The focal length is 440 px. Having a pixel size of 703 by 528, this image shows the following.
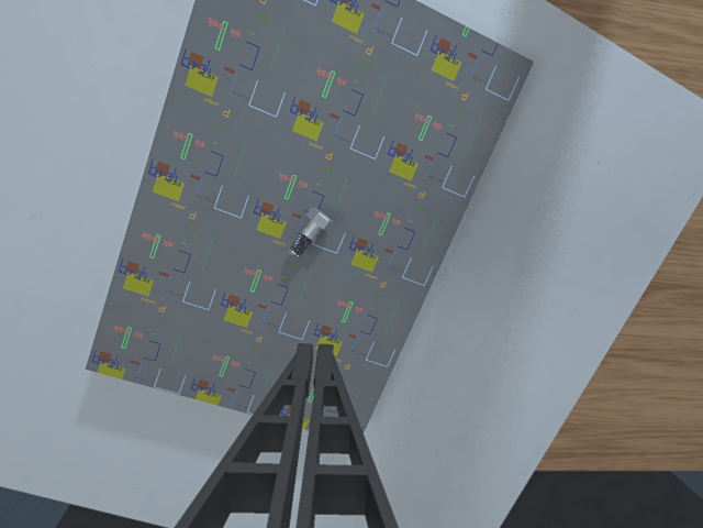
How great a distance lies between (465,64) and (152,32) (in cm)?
16.0

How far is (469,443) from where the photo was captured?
0.312 metres

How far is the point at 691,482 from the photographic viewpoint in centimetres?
153.1

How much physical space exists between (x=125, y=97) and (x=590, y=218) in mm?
281

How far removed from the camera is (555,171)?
0.876ft

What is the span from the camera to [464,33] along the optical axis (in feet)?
0.717

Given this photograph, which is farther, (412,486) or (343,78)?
(412,486)

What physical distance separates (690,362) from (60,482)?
44.1 cm

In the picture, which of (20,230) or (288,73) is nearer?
(288,73)

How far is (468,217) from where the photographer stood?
0.268 meters

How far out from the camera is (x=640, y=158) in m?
0.272

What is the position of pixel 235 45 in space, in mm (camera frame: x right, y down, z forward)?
(-55, -104, 207)

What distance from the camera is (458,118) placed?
22.9cm

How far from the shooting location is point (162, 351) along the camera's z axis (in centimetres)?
24.2

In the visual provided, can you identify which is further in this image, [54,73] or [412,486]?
[412,486]

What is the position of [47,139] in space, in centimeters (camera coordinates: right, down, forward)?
(-15.9, -6.5, 22.8)

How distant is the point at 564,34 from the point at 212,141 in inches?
8.02
